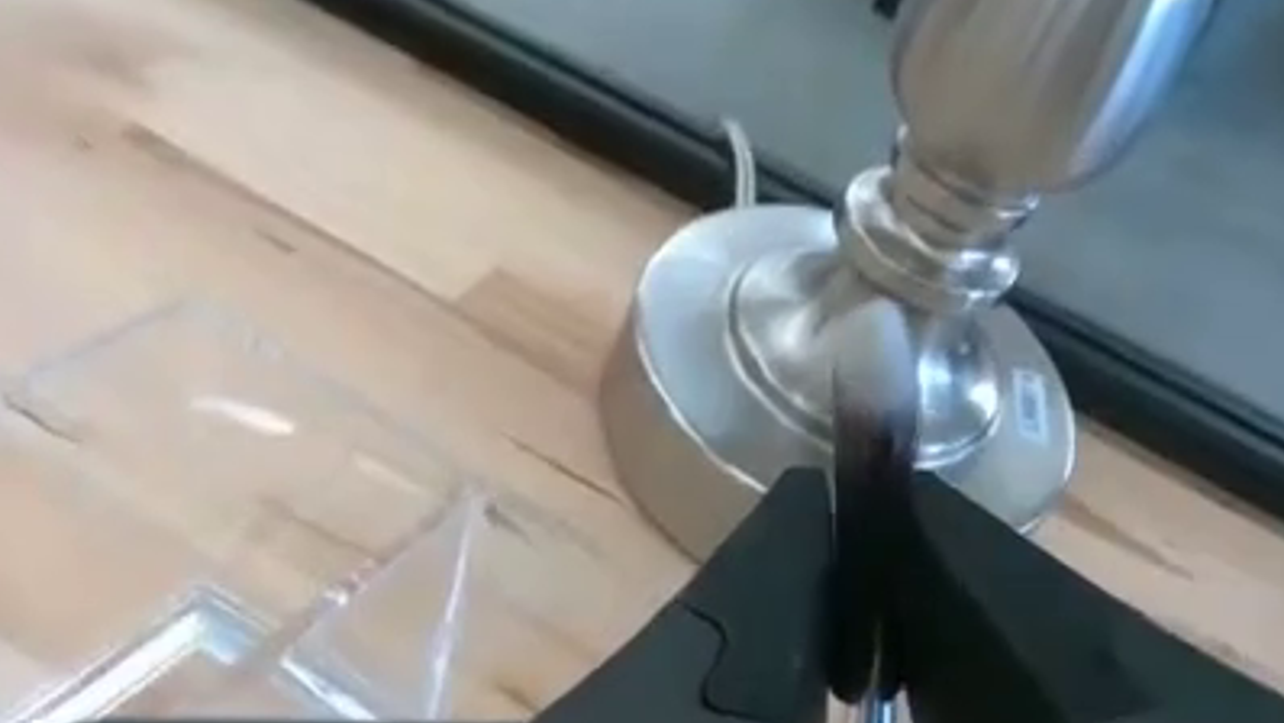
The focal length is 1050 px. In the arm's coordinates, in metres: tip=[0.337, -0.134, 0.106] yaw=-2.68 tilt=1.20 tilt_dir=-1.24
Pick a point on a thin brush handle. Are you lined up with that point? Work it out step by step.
Thin brush handle: pixel (859, 488)
Where the gripper would land if it went straight down: (857, 499)
Offset right in the image ~ -0.004 m
Offset up in the image ~ -0.006 m
Image right, in the arm's axes = (cos(yaw), sin(yaw)) = (cos(-2.68), sin(-2.68)) = (-0.895, -0.445)
Image up, in the arm's axes = (-sin(yaw), cos(yaw)) = (0.445, -0.895)
Move = offset right * image right + offset up * image up = -0.004 * (-0.895, -0.445) + (-0.006) * (0.445, -0.895) = (0.001, 0.007) m
Target = tip + move = (0.337, -0.134) + (0.001, 0.007) = (0.338, -0.127) m
Distance to move = sqrt(0.001**2 + 0.007**2) = 0.007 m
Lined up (within 0.02 m)? 0.007 < 0.02, so yes
